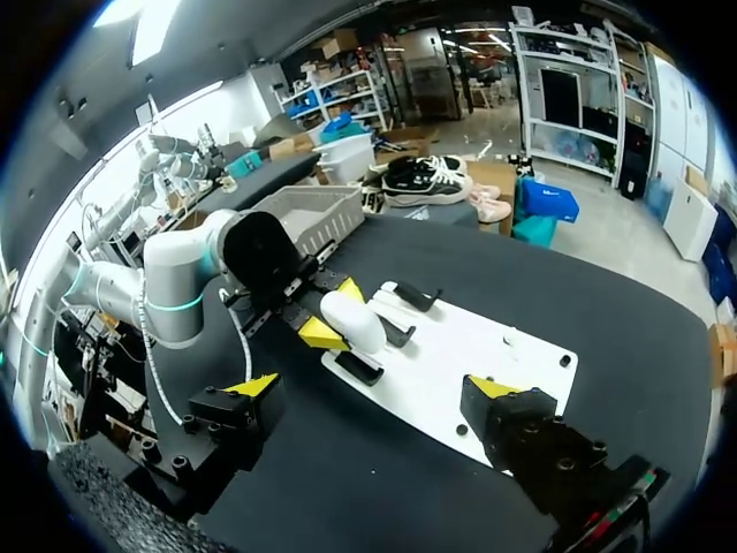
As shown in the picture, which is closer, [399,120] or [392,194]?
[392,194]

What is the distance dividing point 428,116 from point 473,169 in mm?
4076

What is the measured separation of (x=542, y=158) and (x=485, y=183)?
2319mm

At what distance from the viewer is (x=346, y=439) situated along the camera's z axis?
238 mm

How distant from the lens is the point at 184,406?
1.038 ft

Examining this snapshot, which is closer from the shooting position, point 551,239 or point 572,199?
point 572,199

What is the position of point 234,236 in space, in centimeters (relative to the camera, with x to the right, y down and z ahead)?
(-12.6, -4.8, 19.1)

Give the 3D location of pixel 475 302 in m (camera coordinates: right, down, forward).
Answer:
(0.141, 0.018, 0.317)

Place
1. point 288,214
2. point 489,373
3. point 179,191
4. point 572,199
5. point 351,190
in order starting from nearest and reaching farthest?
point 489,373, point 351,190, point 288,214, point 572,199, point 179,191

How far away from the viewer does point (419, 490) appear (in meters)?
0.180

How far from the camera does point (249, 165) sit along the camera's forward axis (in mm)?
1687

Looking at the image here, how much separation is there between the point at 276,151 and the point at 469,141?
2649 mm

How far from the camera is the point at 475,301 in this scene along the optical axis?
0.318m

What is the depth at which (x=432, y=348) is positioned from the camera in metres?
0.282

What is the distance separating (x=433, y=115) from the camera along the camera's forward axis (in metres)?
3.913

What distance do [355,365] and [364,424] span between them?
0.071 metres

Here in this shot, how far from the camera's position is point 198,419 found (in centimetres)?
5.6

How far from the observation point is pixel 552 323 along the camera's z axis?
0.840ft

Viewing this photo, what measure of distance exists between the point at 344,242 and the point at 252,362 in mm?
301

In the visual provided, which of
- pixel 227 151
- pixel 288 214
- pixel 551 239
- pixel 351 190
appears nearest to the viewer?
pixel 351 190

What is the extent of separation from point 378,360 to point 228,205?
4.240ft

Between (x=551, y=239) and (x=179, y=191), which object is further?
(x=179, y=191)

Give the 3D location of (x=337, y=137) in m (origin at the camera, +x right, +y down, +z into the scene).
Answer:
(-0.385, -1.640, 2.241)
